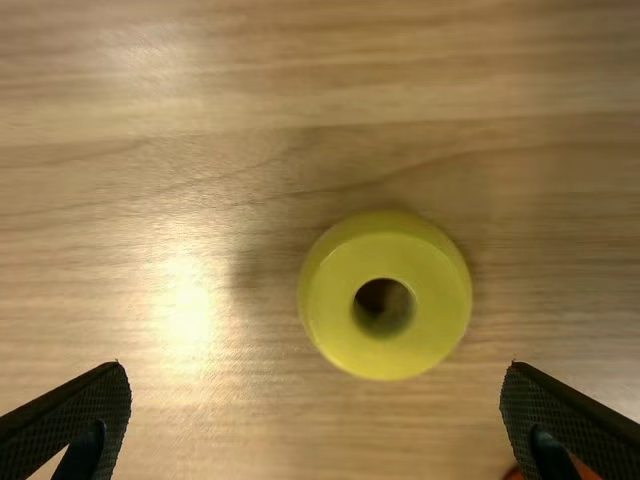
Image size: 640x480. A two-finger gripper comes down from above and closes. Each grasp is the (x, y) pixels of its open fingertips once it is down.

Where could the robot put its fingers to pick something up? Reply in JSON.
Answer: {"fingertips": [[270, 302], [501, 263]]}

